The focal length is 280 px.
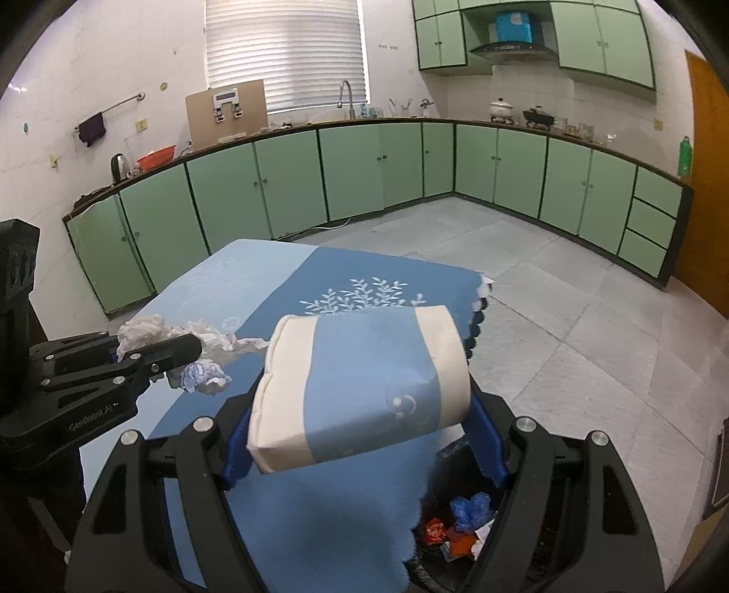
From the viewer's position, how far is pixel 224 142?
138.6 centimetres

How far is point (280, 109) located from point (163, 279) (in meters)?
1.544

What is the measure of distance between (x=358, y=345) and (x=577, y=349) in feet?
3.924

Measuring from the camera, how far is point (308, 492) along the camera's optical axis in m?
0.200

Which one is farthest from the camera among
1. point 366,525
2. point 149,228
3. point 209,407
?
point 149,228

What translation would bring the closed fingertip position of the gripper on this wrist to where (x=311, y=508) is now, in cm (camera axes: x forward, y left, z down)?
(5.8, 4.8, 14.4)

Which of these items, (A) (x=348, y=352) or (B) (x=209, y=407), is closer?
(A) (x=348, y=352)

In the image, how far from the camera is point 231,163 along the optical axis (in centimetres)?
137.7

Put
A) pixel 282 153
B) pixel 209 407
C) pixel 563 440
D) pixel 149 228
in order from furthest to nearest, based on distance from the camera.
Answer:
pixel 282 153 > pixel 149 228 > pixel 209 407 > pixel 563 440

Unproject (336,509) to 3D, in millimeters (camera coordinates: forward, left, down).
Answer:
(187, 25, 179)

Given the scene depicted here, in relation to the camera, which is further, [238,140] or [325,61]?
[325,61]

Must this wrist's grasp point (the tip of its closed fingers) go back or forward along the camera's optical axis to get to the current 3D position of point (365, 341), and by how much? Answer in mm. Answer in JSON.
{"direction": "back", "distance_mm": 38}

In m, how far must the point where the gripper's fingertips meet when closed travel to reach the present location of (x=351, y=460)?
0.148

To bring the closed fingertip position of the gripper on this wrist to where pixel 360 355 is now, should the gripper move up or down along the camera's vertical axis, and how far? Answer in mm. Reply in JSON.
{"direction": "up", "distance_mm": 19}

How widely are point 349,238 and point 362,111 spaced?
1.299 metres

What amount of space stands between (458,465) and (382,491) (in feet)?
1.000

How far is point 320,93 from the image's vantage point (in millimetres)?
1855

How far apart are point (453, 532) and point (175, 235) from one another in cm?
182.7

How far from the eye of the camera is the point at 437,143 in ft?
6.932

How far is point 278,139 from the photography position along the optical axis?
4.785 ft

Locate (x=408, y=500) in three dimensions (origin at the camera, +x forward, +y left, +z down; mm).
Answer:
(197, -37, 177)

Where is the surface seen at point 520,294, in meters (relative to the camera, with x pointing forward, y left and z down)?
(1.217, -0.753, -0.021)

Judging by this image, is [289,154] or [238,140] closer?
[238,140]

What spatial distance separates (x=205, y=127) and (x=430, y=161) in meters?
1.807

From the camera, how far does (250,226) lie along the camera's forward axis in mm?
1643

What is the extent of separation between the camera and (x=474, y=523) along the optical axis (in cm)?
41.6

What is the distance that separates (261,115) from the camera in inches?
58.00
